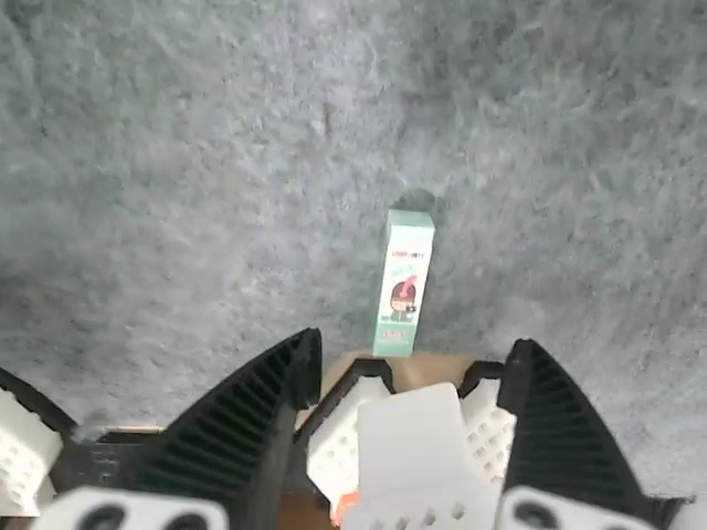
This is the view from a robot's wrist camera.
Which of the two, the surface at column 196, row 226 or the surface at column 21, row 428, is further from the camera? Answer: The surface at column 21, row 428
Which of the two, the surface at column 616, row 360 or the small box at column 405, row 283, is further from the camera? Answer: The surface at column 616, row 360
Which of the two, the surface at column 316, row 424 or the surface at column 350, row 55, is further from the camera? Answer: The surface at column 316, row 424
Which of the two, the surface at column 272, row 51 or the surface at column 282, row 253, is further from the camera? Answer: The surface at column 282, row 253
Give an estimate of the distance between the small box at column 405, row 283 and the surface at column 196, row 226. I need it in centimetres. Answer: About 8.4 centimetres
